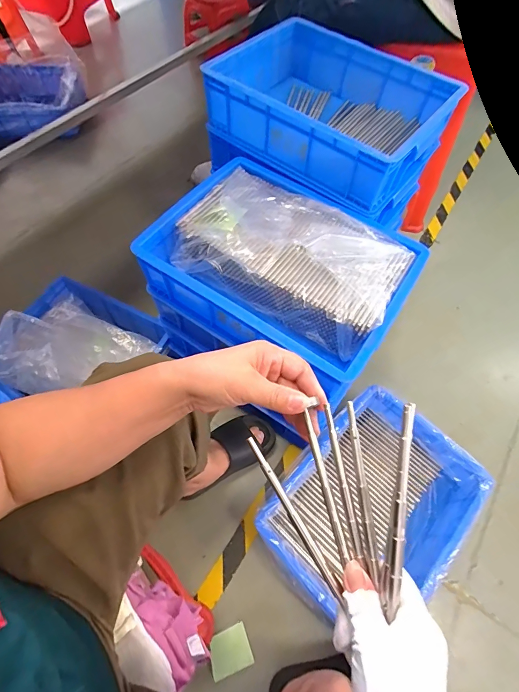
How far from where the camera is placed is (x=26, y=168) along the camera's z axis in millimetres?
1230

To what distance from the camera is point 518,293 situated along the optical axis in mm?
1058

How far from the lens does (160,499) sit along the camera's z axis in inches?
16.62

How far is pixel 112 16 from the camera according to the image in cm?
189.8

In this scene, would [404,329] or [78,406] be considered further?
[404,329]

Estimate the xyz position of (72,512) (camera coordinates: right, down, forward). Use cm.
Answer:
(-19.0, 16.9, 35.9)

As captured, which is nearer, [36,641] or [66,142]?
[36,641]

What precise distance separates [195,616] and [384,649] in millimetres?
387

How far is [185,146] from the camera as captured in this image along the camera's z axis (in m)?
1.216

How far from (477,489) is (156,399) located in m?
0.690

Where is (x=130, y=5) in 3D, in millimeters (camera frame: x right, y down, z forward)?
(-743, -1960, 2032)

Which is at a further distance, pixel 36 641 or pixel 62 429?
pixel 62 429

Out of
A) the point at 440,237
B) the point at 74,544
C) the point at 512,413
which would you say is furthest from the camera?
the point at 440,237

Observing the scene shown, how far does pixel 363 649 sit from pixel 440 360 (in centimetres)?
89.8

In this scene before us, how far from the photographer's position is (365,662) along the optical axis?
23.5 centimetres

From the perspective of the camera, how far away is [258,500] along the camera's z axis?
766mm

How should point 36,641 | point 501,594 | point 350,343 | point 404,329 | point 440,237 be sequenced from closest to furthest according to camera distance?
point 36,641 → point 350,343 → point 501,594 → point 404,329 → point 440,237

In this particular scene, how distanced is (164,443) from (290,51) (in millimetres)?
875

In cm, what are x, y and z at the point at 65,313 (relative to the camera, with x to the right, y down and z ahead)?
(-45.3, -7.7, 82.2)

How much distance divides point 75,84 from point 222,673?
6.046ft

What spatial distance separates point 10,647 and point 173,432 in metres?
0.216

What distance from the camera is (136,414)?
1.057 feet

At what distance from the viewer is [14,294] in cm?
114.8
